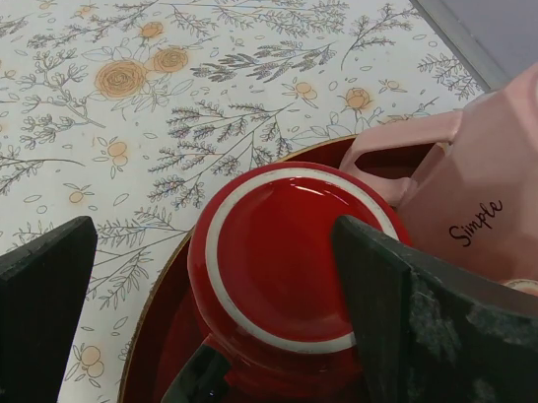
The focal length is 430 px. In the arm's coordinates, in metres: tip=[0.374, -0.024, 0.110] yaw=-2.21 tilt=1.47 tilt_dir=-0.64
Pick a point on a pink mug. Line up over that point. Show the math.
Pink mug: at (523, 179)
Where the gripper would land: (215, 239)
Gap right in the picture ≈ 0.110 m
Gap up in the picture ≈ 0.012 m
Picture right, in the arm's axes = (cos(yaw), sin(yaw)) = (cos(-2.21), sin(-2.21)) = (-0.597, -0.803)
Picture up, in the arm's axes = (-sin(yaw), cos(yaw)) = (0.803, -0.597)
Move = gap right × picture right + gap up × picture up = 0.110 × (-0.597, -0.803) + 0.012 × (0.803, -0.597) = (-0.056, -0.095) m
Target = tip + move = (0.374, -0.024) + (-0.056, -0.095) = (0.318, -0.119) m
Length of the move = √((-0.056)² + (-0.095)²) = 0.110 m
Lined up already (within 0.02 m)? 0.110 ≥ 0.02, so no
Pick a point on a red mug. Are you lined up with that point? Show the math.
Red mug: at (291, 247)
Where the gripper would land: (215, 239)
Gap right in the picture ≈ 0.029 m
Gap up in the picture ≈ -0.002 m
Picture right, in the arm's axes = (cos(yaw), sin(yaw)) = (cos(-2.21), sin(-2.21)) = (-0.597, -0.803)
Picture up, in the arm's axes = (-sin(yaw), cos(yaw)) = (0.803, -0.597)
Move = gap right × picture right + gap up × picture up = 0.029 × (-0.597, -0.803) + (-0.002) × (0.803, -0.597) = (-0.019, -0.022) m
Target = tip + move = (0.374, -0.024) + (-0.019, -0.022) = (0.355, -0.046) m
Length of the move = √((-0.019)² + (-0.022)²) = 0.029 m
Lined up (within 0.02 m)? 0.029 ≥ 0.02, so no
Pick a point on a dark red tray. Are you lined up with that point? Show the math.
Dark red tray: at (163, 347)
Where the gripper would land: (215, 239)
Gap right in the picture ≈ -0.033 m
Gap up in the picture ≈ -0.021 m
Picture right, in the arm's axes = (cos(yaw), sin(yaw)) = (cos(-2.21), sin(-2.21)) = (-0.597, -0.803)
Picture up, in the arm's axes = (-sin(yaw), cos(yaw)) = (0.803, -0.597)
Move = gap right × picture right + gap up × picture up = -0.033 × (-0.597, -0.803) + (-0.021) × (0.803, -0.597) = (0.003, 0.039) m
Target = tip + move = (0.374, -0.024) + (0.003, 0.039) = (0.377, 0.015) m
Length of the move = √(0.003² + 0.039²) = 0.039 m
Lined up (within 0.02 m)? 0.039 ≥ 0.02, so no
